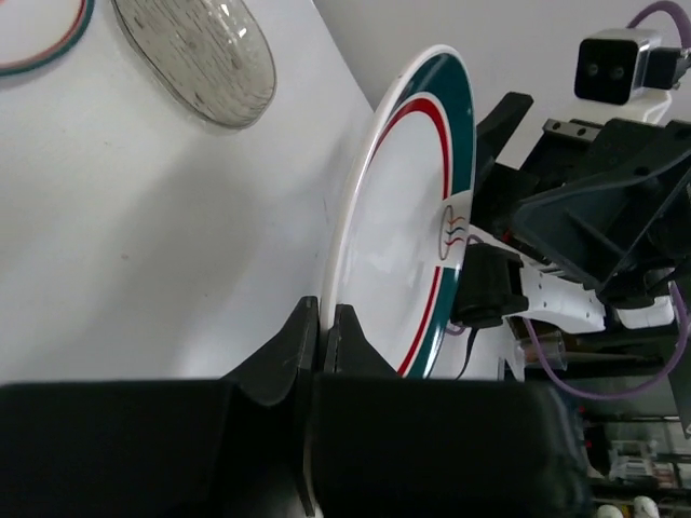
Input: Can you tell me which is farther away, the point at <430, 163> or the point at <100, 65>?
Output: the point at <100, 65>
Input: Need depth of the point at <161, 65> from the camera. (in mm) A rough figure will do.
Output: 312 millimeters
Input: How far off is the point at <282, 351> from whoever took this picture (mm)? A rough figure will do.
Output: 97 millimeters
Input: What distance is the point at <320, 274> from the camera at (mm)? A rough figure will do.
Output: 421 millimeters
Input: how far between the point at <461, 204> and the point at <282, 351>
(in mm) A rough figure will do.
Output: 191 millimeters
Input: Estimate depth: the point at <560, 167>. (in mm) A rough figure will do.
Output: 290 millimeters
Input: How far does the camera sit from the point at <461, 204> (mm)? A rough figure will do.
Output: 258 millimeters
